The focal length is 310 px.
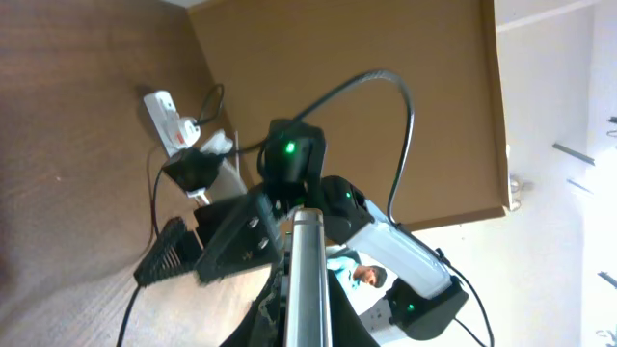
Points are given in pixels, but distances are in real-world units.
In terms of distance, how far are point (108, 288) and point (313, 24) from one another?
2.538ft

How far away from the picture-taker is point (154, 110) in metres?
0.56

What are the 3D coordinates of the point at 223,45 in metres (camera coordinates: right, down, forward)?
(-0.245, -0.367, 0.892)

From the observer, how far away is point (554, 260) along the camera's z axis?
2842 millimetres

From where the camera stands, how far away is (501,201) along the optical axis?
0.99m

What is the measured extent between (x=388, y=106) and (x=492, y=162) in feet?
1.20

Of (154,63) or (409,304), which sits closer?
(409,304)

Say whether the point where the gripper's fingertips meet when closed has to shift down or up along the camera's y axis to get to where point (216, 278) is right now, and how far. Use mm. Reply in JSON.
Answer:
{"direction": "down", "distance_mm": 48}

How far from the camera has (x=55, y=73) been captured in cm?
38.1

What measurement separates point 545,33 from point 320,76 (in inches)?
86.14

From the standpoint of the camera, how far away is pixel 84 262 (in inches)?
13.86

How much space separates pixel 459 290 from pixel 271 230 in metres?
0.32

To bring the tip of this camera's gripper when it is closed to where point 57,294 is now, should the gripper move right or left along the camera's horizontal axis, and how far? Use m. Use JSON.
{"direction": "left", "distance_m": 0.254}

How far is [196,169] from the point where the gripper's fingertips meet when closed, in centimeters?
24.7

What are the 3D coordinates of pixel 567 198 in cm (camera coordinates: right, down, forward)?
(217.9, 20.2, 261.2)

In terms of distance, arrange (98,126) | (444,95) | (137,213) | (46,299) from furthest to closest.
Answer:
(444,95)
(137,213)
(98,126)
(46,299)

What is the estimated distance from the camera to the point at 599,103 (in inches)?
90.10

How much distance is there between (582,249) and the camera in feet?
9.11

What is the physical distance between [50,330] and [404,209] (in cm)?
92.6

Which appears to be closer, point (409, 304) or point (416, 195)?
point (409, 304)

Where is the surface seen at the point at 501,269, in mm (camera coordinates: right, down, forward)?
(1802, 892, 2902)

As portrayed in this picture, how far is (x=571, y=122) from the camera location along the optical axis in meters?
2.38

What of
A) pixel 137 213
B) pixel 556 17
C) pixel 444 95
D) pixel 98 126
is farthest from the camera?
pixel 556 17

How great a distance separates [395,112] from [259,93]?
40.7cm

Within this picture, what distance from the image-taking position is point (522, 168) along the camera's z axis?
2.54 metres

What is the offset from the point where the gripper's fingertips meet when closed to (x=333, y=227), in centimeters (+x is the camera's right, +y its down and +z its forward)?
(3.0, 3.2, 28.8)

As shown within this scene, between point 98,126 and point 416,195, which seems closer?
point 98,126
